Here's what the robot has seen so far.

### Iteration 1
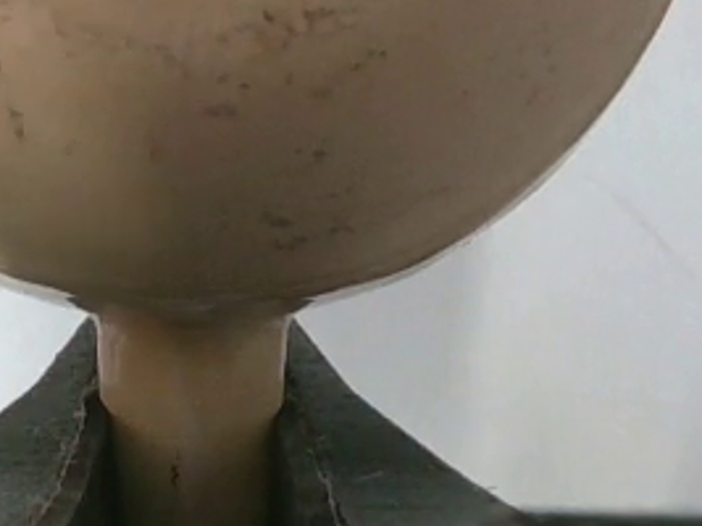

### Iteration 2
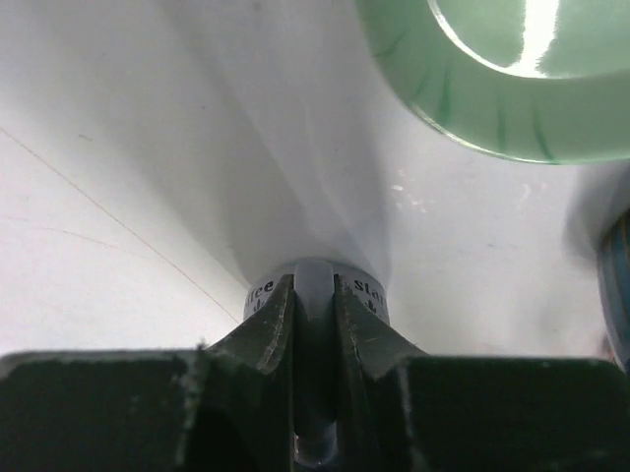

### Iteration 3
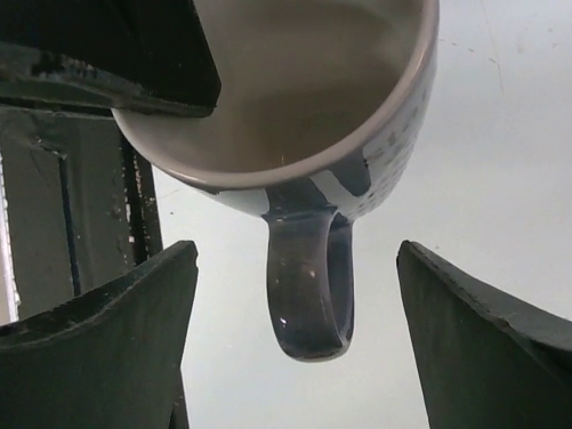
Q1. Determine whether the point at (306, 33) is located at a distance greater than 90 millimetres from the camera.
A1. Yes.

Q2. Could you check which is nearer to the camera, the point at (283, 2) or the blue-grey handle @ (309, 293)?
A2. The blue-grey handle @ (309, 293).

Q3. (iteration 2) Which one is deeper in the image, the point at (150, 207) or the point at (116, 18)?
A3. The point at (150, 207).

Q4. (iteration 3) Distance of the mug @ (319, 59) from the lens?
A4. 127 millimetres.

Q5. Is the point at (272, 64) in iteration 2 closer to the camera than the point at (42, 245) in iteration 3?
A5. Yes.

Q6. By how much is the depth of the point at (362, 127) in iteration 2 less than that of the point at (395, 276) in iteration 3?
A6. 263 millimetres.

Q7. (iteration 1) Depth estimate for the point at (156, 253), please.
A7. 82 millimetres.

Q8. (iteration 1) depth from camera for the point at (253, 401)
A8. 103 millimetres.

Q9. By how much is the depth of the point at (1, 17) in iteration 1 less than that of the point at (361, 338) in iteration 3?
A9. 305 millimetres.

